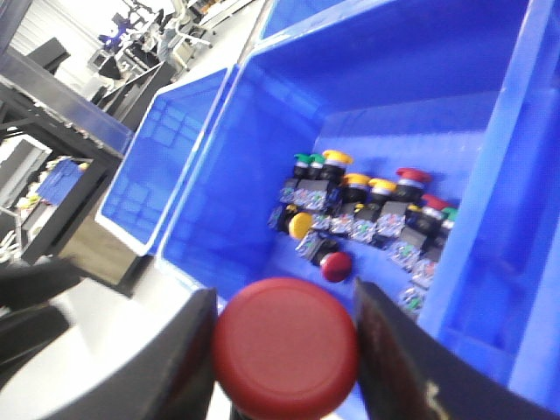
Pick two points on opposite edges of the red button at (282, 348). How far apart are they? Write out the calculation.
Physical span ≈ 3.3 cm
Opposite edges: (213, 348), (357, 348)
Apparent span = 357 − 213 = 144 px
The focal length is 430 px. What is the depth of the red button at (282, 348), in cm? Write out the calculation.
Depth = focal length × physical span / apparent span = 430 × 3.3 / 144 = 9.9 cm
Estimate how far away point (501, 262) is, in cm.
23.8
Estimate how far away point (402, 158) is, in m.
0.52
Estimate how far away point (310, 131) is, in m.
0.67
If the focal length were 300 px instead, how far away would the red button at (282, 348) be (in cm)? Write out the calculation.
Depth = focal length × physical span / apparent span = 300 × 3.3 / 144 = 6.9 cm
